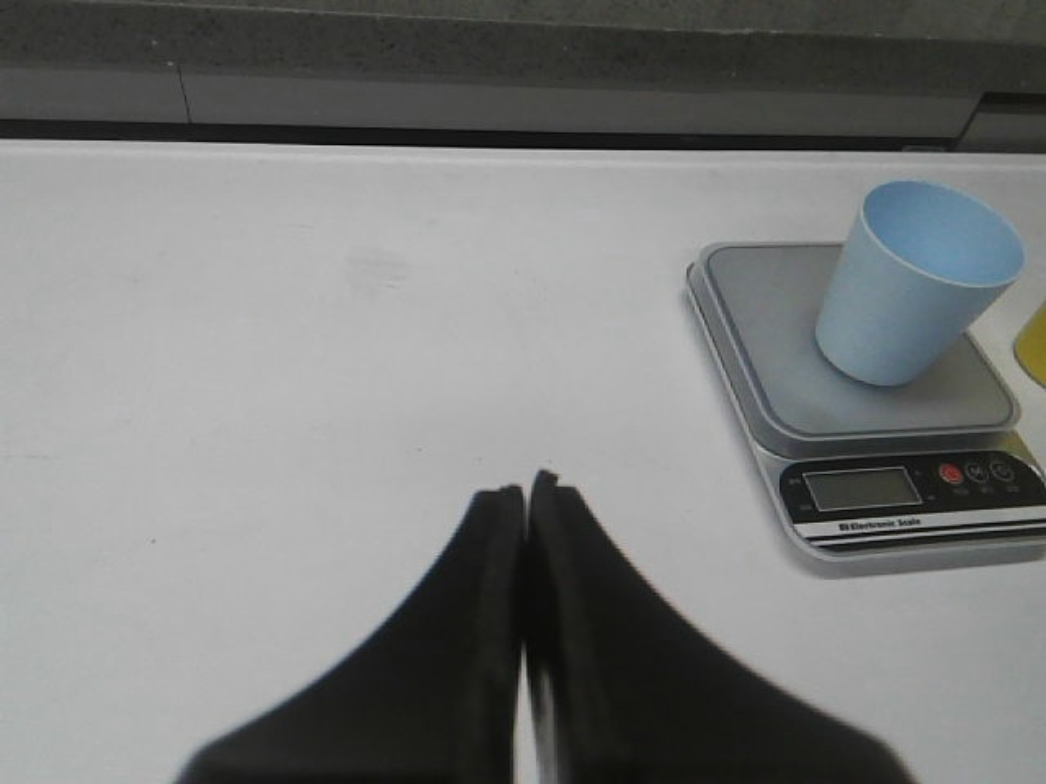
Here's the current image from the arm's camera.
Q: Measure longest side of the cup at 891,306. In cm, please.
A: 10.0
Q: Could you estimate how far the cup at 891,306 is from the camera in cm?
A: 36.8
